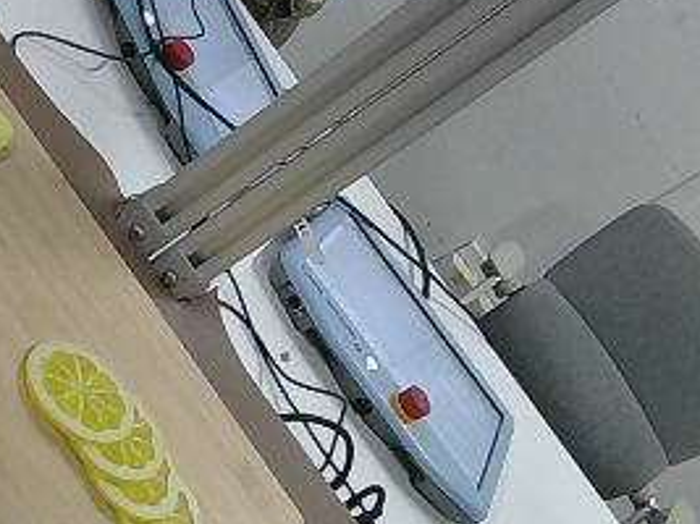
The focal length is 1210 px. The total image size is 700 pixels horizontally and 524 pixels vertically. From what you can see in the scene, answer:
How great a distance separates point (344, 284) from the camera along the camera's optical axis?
112.1 centimetres

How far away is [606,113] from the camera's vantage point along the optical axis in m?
2.555

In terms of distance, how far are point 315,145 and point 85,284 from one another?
145 mm

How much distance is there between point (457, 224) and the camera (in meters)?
2.711

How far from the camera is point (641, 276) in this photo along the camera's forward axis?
2224 mm

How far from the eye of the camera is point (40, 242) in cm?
60.3

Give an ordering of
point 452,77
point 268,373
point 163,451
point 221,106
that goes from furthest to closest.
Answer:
point 221,106, point 268,373, point 452,77, point 163,451

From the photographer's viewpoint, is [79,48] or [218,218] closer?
[218,218]

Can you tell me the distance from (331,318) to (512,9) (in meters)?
0.485

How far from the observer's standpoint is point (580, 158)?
2.600 meters

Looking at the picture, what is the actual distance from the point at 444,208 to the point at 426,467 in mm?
1679

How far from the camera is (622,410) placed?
7.282 ft

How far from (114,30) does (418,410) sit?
17.02 inches

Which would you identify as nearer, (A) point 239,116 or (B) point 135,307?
(B) point 135,307

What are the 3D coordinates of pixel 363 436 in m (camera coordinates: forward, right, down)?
(1.053, 0.011, 0.150)

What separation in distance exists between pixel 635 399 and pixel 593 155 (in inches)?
22.54

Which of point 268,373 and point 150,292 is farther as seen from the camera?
point 268,373

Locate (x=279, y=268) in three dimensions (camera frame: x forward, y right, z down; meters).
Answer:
(1.062, -0.062, 0.006)

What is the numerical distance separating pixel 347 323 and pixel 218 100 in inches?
9.30

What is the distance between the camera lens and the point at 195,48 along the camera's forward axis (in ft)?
3.673

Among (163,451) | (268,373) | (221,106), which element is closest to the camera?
(163,451)

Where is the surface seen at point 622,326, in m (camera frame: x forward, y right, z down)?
(2.255, 0.488, 0.116)

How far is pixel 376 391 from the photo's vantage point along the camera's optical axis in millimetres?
1047
